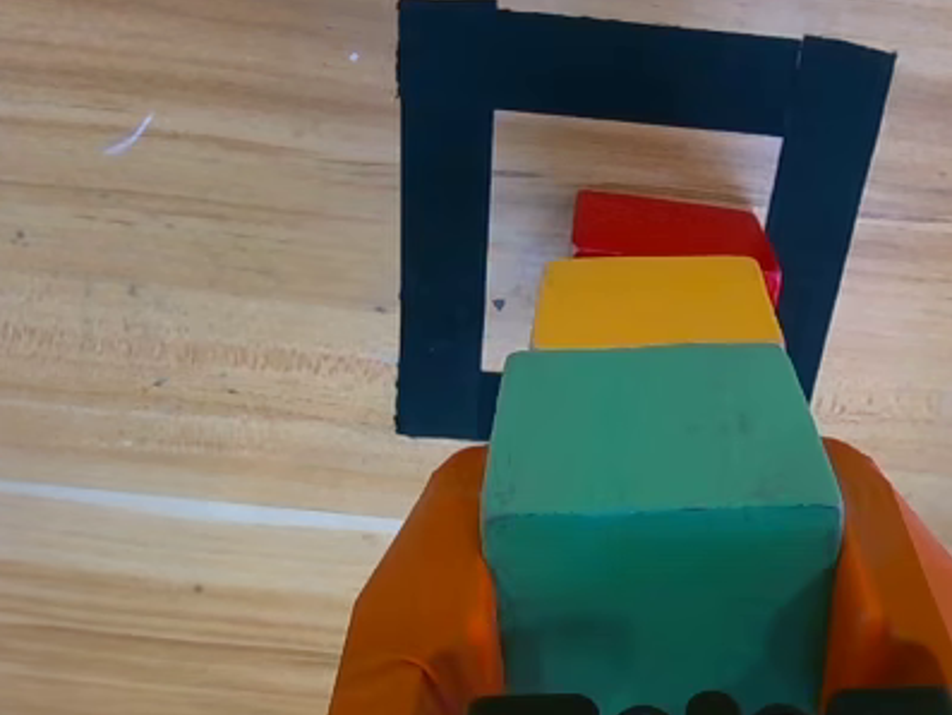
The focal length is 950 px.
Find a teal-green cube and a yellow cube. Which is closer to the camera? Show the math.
Teal-green cube: at (665, 500), depth ≈ 10.9 cm
Yellow cube: at (622, 301), depth ≈ 15.3 cm
Depths: 10.9 < 15.3
Closer to the camera: teal-green cube
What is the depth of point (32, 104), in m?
0.20
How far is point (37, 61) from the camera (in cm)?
19.7
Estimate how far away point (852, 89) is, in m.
0.20
